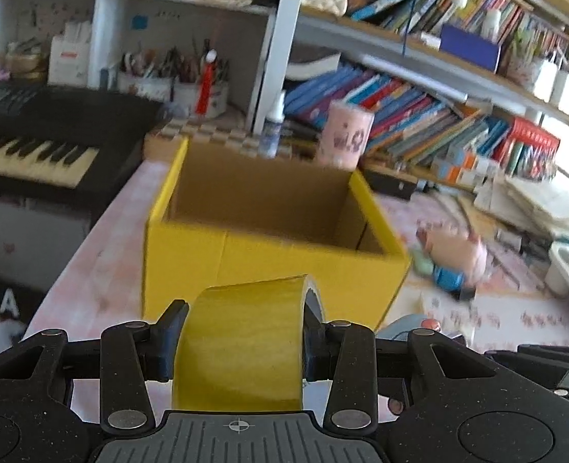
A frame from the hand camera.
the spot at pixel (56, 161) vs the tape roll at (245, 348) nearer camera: The tape roll at (245, 348)
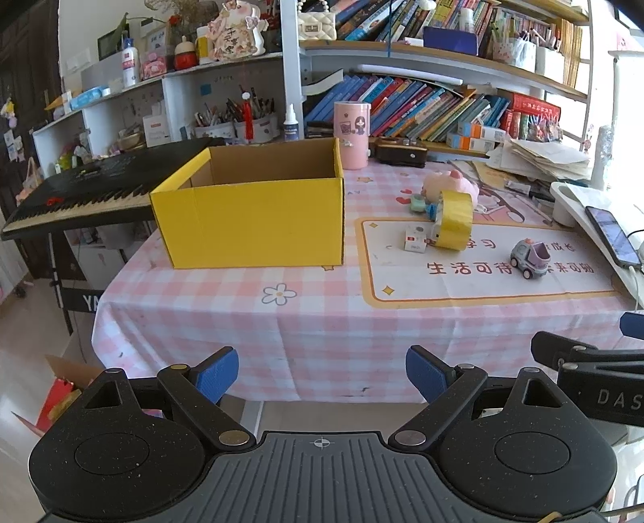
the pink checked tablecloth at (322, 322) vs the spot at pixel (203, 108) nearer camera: The pink checked tablecloth at (322, 322)
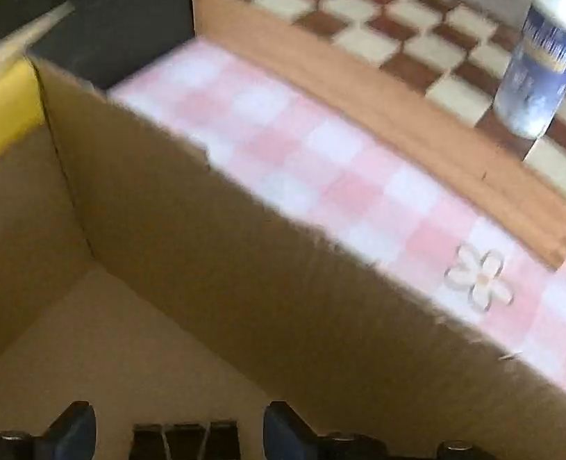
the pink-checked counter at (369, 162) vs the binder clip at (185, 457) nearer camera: The binder clip
